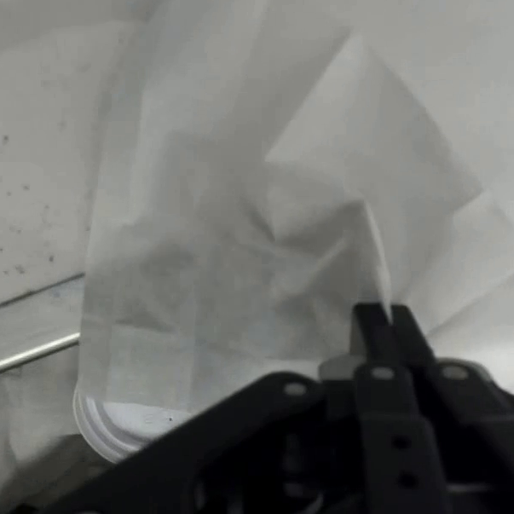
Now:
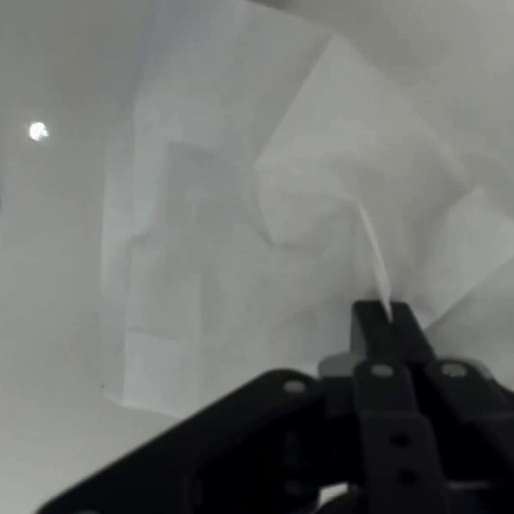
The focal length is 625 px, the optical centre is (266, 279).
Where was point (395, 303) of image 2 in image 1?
moved
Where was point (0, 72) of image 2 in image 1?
out of view
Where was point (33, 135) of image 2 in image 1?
out of view
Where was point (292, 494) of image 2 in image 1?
on the gripper
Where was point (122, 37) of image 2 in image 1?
out of view
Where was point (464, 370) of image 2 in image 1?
on the gripper
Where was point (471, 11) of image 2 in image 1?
out of view
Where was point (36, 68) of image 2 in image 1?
out of view
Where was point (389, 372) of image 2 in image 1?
on the gripper
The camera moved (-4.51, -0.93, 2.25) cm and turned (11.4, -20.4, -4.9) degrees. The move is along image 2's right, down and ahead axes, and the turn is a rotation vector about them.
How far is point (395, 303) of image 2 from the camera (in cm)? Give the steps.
In image 1: it moved, so can't triangulate
Depth ≈ 16.5 cm
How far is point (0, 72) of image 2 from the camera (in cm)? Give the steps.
In image 1: out of view, so can't triangulate
Depth ≈ 22.1 cm
